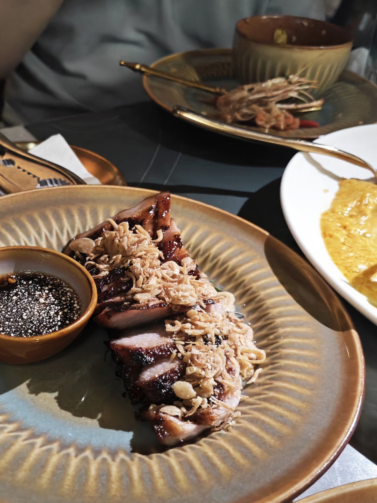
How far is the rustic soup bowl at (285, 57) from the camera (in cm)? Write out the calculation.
Edge pixels: (233, 42), (347, 60)
True size ≈ 12.7 cm
Size in the image = √((347 - 233)² + (60 - 42)²) = 115 px
Focal length ≈ 500 px
Distance = focal length × true size / size in the image = 500 × 12.7 / 115 = 55.2 cm
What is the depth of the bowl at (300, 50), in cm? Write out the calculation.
Edge pixels: (232, 42), (347, 61)
True size ≈ 12.7 cm
Size in the image = √((347 - 232)² + (61 - 42)²) = 117 px
Distance = focal length × true size / size in the image = 500 × 12.7 / 117 = 54.3 cm
